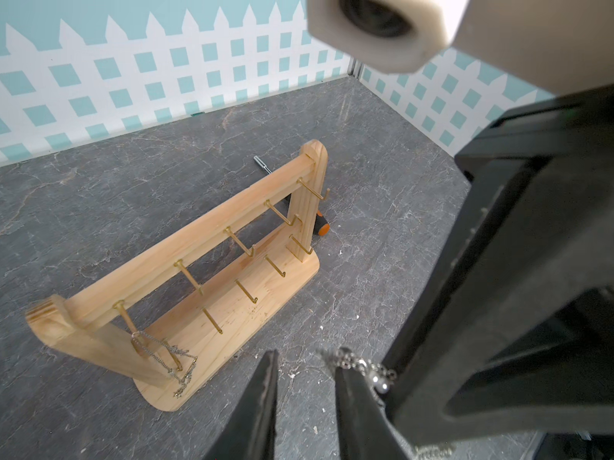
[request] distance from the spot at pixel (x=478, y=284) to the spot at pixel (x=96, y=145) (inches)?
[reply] 23.0 inches.
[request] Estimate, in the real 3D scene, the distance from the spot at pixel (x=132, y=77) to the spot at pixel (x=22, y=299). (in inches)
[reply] 14.6 inches.
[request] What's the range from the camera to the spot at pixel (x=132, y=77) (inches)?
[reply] 18.1 inches.
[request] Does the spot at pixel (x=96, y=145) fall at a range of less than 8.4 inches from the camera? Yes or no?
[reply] No.
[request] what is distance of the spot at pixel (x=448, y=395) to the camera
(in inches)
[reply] 2.8 inches.
